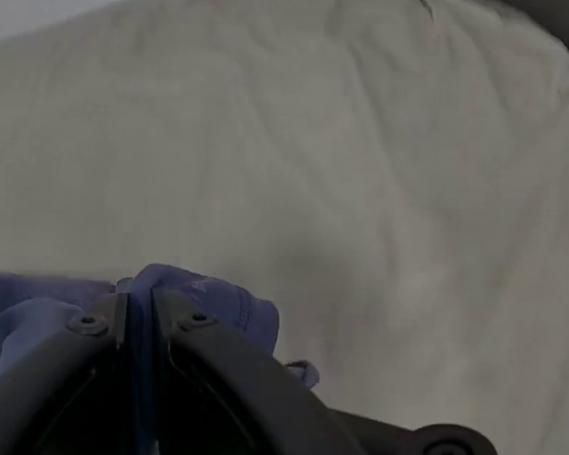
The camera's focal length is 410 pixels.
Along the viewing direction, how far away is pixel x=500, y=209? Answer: 357 mm
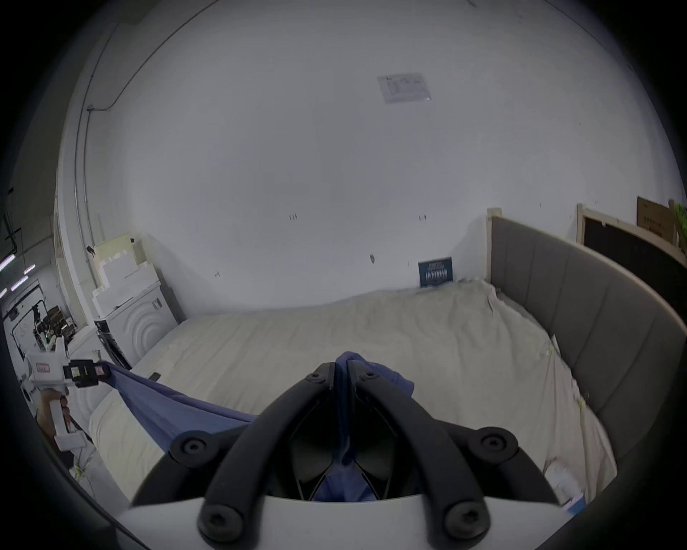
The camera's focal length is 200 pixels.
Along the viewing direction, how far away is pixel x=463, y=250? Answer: 916 mm
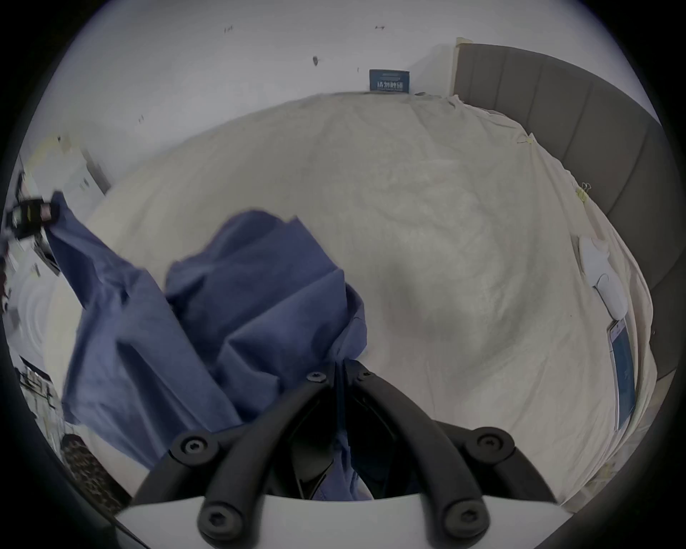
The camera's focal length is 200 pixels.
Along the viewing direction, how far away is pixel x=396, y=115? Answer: 352 mm
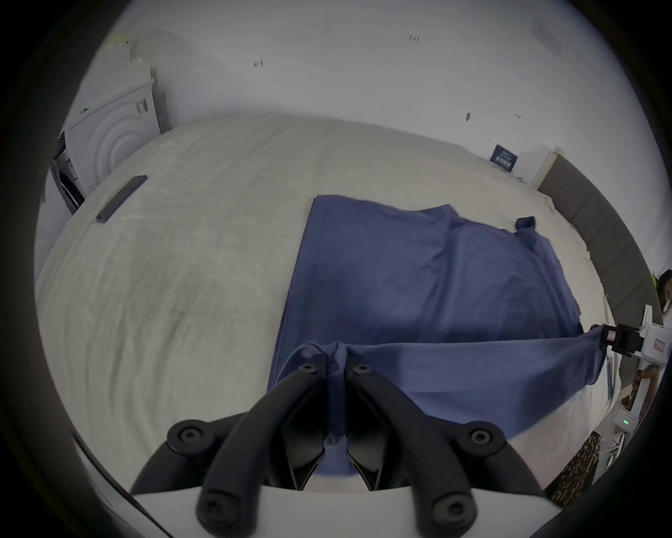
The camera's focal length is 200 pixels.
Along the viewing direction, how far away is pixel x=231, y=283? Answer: 191 mm
